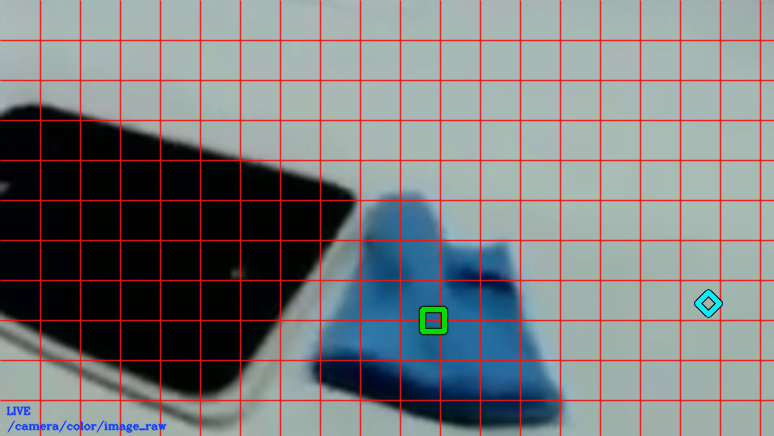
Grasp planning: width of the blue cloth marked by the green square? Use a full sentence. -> The blue cloth marked by the green square measures 8.2 centimetres across.
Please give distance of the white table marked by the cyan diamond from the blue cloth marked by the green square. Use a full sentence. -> Between the white table marked by the cyan diamond and the blue cloth marked by the green square, the distance is 15.2 centimetres.
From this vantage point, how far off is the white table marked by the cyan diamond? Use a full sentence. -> Relative to the camera, the white table marked by the cyan diamond sits at a depth of 31.8 centimetres.
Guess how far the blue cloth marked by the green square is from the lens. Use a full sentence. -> From the viewpoint of this photo, the blue cloth marked by the green square is 26.3 centimetres away.
